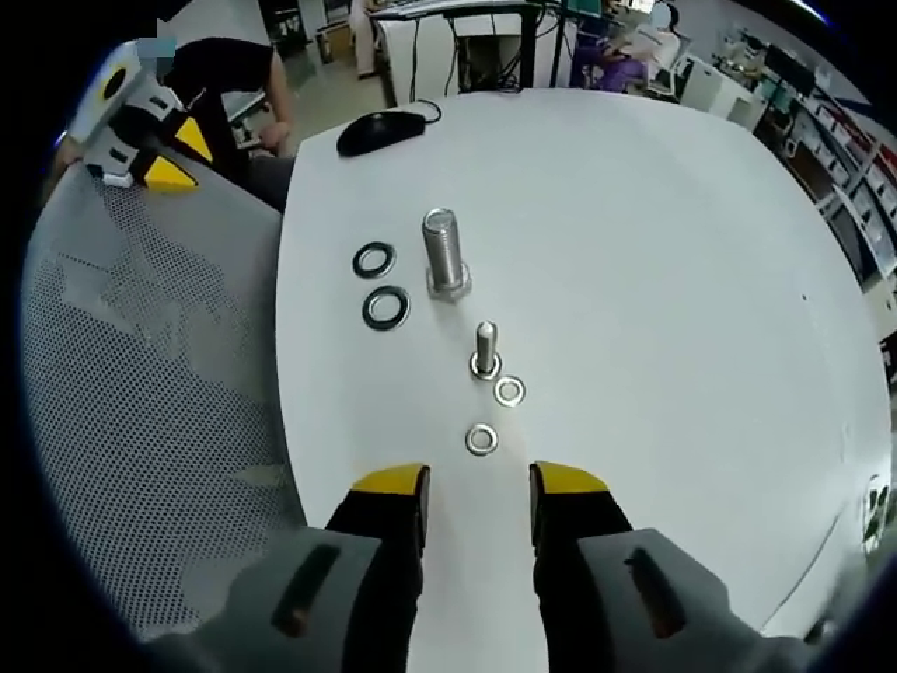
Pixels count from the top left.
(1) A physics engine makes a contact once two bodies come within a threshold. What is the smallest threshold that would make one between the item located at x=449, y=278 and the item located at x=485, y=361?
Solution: 3.8 centimeters
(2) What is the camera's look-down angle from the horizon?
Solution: 67 degrees
